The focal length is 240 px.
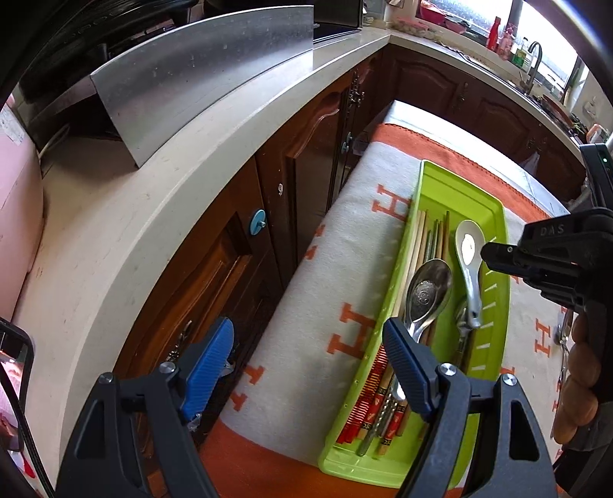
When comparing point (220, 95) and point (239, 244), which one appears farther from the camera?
point (239, 244)

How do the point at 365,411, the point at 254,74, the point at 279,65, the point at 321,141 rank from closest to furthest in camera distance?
1. the point at 365,411
2. the point at 254,74
3. the point at 279,65
4. the point at 321,141

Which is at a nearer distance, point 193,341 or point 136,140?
point 136,140

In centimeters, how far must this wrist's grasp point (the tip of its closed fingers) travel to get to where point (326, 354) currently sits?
6.5

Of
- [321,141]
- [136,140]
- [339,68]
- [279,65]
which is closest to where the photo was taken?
[136,140]

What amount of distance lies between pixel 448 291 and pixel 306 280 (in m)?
0.12

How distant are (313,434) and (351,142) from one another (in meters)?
0.70

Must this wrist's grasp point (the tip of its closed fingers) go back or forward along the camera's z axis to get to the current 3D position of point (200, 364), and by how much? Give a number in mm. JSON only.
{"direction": "back", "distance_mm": 53}

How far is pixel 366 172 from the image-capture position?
0.27m

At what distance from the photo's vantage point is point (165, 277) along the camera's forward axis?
17.5cm

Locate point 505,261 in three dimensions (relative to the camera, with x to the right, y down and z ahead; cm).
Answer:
(16.7, 0.2, 14.4)

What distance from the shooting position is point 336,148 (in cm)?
56.0

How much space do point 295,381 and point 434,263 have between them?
0.15 meters

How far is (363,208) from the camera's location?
0.790ft

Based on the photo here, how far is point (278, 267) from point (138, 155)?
377 millimetres

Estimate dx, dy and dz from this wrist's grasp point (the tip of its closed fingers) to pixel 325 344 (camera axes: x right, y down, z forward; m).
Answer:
(0.016, 0.033, 0.051)

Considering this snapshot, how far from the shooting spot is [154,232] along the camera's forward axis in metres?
0.12

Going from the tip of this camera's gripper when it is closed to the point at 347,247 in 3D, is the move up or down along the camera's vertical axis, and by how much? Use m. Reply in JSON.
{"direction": "up", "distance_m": 0.046}

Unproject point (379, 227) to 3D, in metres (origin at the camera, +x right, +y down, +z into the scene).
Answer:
(0.077, -0.033, 0.231)

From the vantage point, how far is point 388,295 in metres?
0.17

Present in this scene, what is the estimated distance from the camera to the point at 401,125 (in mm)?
330

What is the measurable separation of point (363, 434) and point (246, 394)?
9.8 cm

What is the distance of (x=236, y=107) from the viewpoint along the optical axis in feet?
0.56

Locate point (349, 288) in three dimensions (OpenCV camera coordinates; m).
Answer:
(0.039, 0.025, 0.203)

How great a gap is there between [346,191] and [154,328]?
0.25 m

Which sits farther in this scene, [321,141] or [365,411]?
[321,141]

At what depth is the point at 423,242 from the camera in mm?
218
